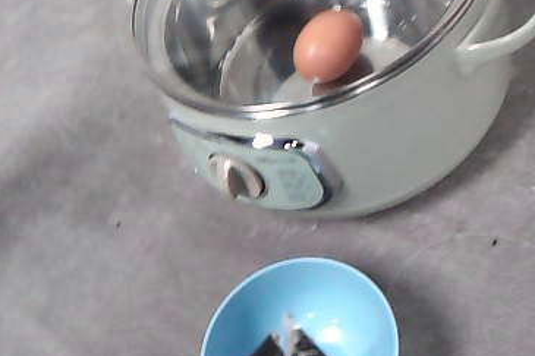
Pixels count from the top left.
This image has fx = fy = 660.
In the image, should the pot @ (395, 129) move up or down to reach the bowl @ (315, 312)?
down
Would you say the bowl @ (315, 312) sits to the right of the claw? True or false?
true
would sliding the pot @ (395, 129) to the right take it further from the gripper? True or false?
true
